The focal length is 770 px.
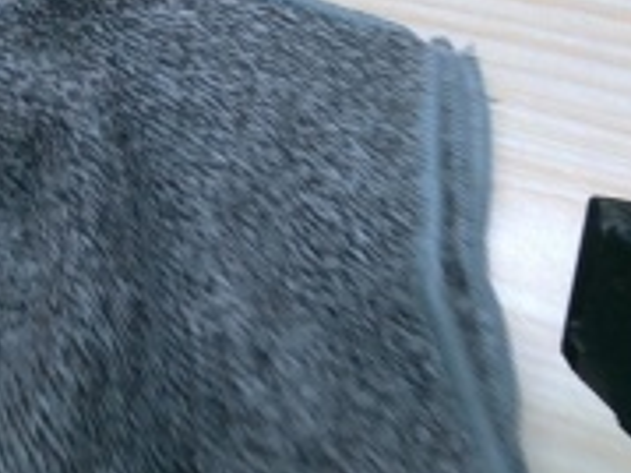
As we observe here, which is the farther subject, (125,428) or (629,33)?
(629,33)

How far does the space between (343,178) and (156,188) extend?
4.5 cm

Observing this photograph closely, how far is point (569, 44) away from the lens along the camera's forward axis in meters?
0.228

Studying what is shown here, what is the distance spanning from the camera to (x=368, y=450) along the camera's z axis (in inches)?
6.46

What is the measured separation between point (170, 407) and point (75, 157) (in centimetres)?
6.0

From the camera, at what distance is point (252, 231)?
0.182 meters

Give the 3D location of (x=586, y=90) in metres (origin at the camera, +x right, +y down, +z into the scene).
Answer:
(0.071, -0.040, 0.223)

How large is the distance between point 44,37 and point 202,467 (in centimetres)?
10.8

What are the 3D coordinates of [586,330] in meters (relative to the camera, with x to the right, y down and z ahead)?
(0.031, 0.011, 0.100)

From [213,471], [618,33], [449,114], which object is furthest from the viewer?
[618,33]

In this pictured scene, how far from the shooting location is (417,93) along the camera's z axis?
0.682 ft

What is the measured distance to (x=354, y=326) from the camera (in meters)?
0.177

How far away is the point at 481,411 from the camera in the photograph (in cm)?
17.4

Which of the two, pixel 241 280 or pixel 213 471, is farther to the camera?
pixel 241 280

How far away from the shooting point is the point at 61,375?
6.01 inches

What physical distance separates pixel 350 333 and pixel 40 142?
0.083m

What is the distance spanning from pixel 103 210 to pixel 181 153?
2.6 centimetres

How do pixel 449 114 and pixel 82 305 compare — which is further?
pixel 449 114

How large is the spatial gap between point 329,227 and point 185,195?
0.114 ft

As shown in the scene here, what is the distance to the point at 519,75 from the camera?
221mm

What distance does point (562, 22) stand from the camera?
23.1 centimetres

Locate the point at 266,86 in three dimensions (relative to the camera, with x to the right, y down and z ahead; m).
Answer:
(-0.013, -0.039, 0.200)

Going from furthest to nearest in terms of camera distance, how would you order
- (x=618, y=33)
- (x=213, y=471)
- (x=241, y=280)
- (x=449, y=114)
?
(x=618, y=33) > (x=449, y=114) > (x=241, y=280) > (x=213, y=471)
